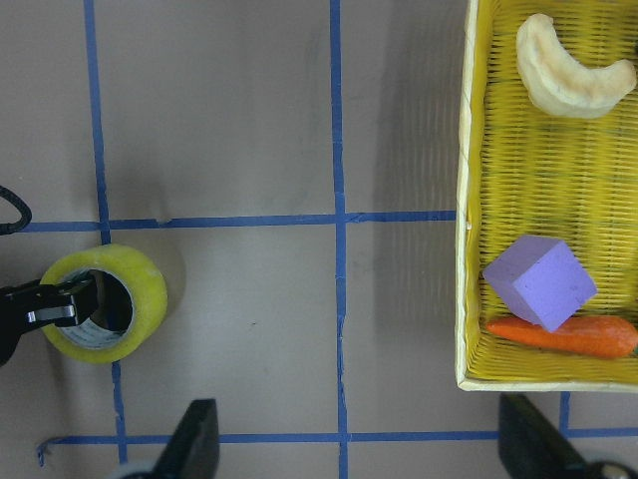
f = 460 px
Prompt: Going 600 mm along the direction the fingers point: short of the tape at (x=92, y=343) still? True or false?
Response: False.

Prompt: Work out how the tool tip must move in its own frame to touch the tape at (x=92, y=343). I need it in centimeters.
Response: 23.9 cm left, 7.3 cm down, 28.4 cm forward.

